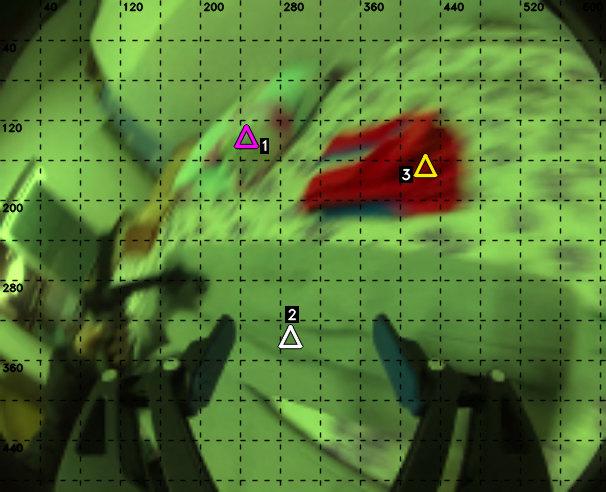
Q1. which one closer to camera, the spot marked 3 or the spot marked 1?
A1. the spot marked 3

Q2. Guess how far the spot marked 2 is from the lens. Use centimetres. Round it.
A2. 23 cm

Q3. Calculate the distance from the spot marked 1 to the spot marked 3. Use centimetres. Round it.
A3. 34 cm

